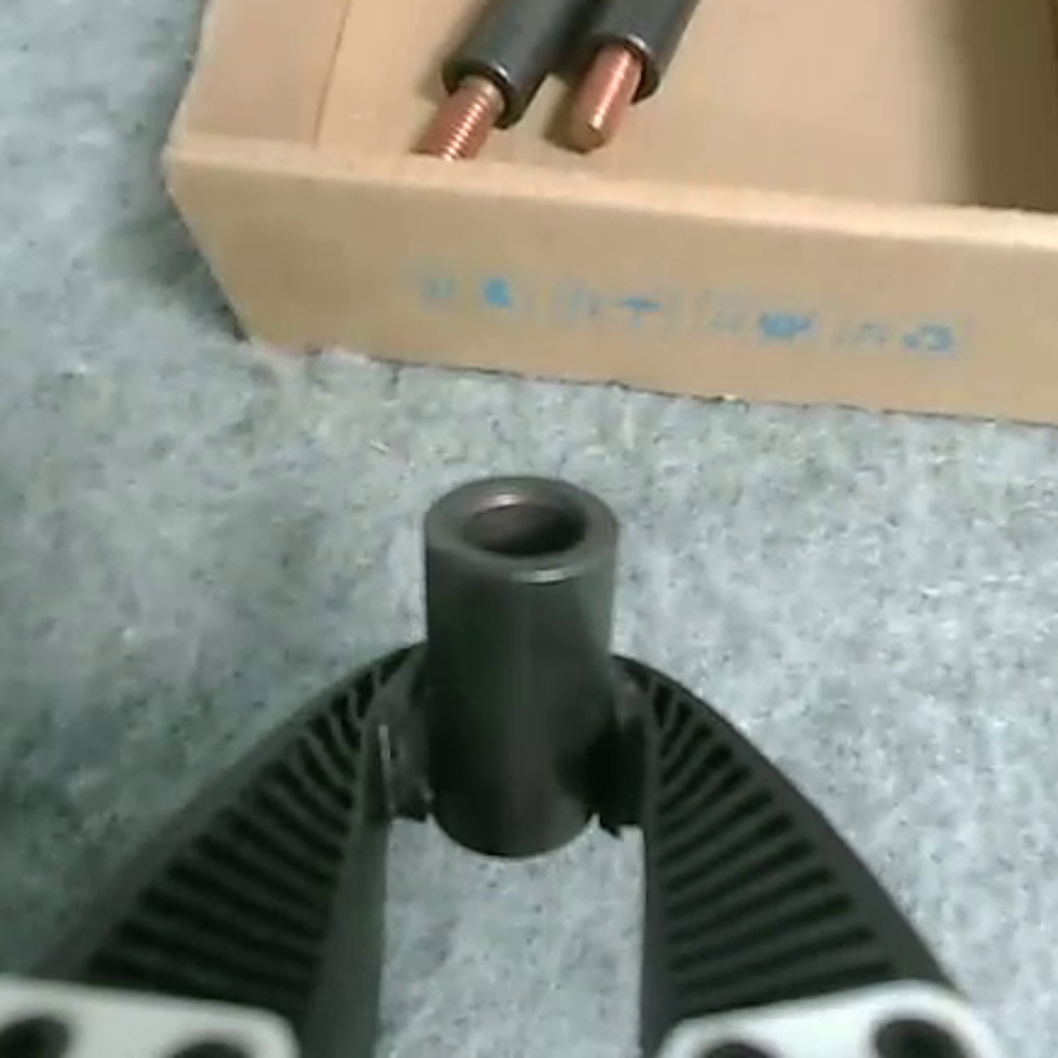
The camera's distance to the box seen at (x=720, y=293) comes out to 16 centimetres.
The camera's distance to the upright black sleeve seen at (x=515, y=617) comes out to 10 centimetres.
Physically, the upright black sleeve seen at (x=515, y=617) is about 4 centimetres in length.
